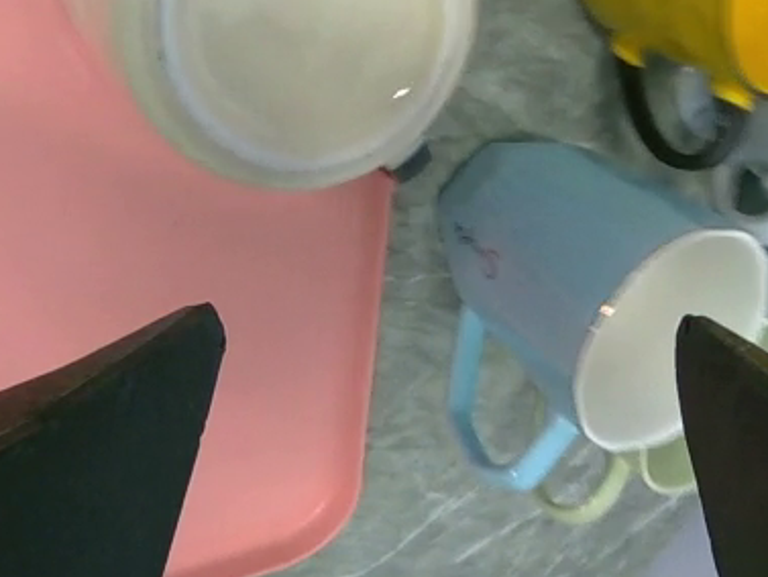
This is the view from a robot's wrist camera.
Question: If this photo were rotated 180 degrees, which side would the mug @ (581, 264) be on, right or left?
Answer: left

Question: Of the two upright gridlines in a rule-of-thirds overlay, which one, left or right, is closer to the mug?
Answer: right

